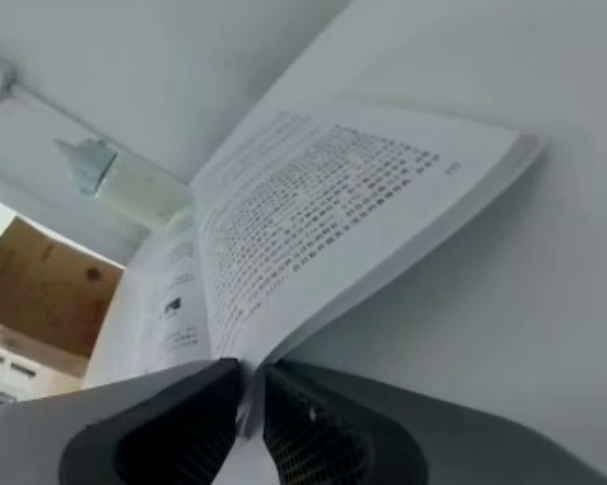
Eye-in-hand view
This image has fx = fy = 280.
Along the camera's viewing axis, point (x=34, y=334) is 52 centimeters out.
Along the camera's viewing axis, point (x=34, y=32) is 29 centimeters out.
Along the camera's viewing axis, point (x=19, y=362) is 214 centimeters out.
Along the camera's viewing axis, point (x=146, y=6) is 33 centimeters out.
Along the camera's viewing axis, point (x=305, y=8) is 39 centimeters out.
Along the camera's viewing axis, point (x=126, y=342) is 33 centimeters out.
